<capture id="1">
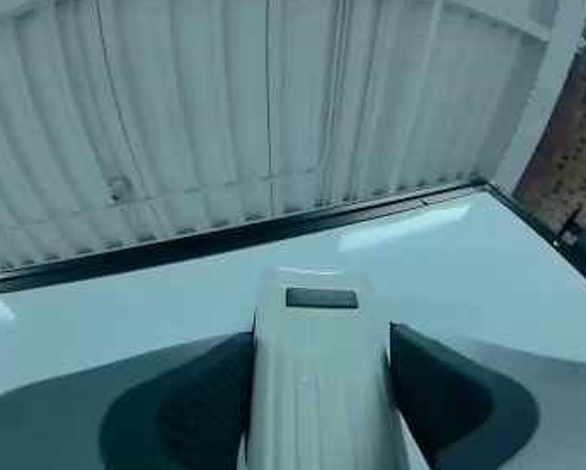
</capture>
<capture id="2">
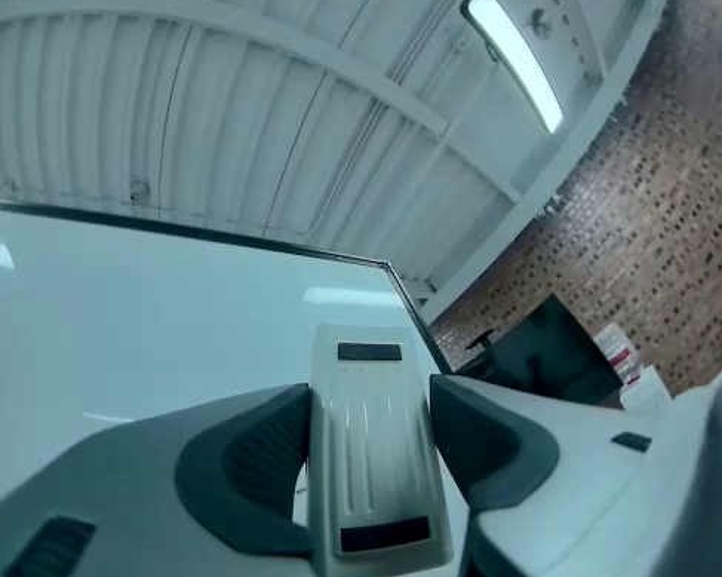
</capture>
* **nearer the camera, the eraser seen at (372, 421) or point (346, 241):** The eraser seen at (372, 421)
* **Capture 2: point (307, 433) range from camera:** 3.4 inches
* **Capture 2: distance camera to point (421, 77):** 39.5 inches
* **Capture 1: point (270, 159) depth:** 58.4 inches
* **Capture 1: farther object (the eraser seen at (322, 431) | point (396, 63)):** Point (396, 63)
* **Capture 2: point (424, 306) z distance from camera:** 113.3 inches
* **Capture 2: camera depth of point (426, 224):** 81.1 inches
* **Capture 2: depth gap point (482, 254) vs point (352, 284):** 77.6 inches
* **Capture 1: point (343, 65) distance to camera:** 46.0 inches
